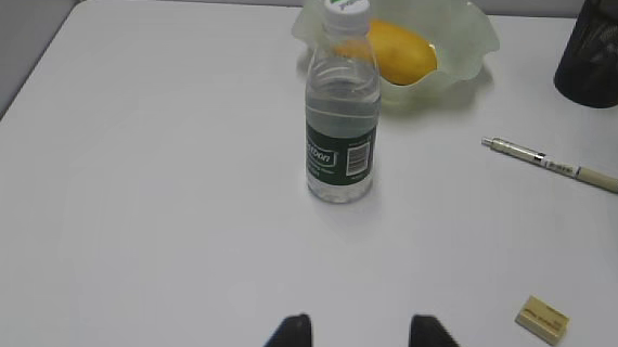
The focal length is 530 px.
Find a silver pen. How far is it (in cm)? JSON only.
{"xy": [581, 174], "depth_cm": 50.2}
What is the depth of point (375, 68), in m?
0.401
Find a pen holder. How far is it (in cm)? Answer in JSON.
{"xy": [608, 46], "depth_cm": 53.9}
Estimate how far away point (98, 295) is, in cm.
39.6
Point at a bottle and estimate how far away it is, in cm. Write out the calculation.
Location: (343, 84)
Opposite edges: (306, 97), (380, 97)
Size in pixels = 380 - 306 = 74 px
True size: about 5.6 cm
Distance from the camera = focal length * true size / size in pixels = 530 * 5.6 / 74 = 40.1 cm
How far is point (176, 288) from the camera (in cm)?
40.3
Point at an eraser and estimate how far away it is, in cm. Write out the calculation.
Location: (543, 320)
Opposite edges: (535, 333), (551, 308)
Size in pixels = sqrt((551 - 535)^2 + (333 - 308)^2) = 30 px
True size: about 2.2 cm
Distance from the camera = focal length * true size / size in pixels = 530 * 2.2 / 30 = 38.9 cm
